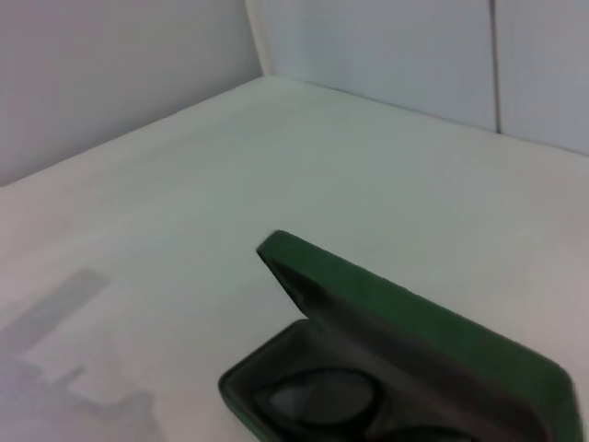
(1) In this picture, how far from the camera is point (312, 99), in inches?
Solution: 24.0in
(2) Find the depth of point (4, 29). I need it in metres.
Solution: 0.577m
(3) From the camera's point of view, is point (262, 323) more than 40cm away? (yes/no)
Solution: no
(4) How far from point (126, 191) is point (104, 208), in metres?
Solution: 0.028m
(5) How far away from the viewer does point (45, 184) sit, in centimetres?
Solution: 57.6cm
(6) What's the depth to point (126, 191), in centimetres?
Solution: 51.7cm
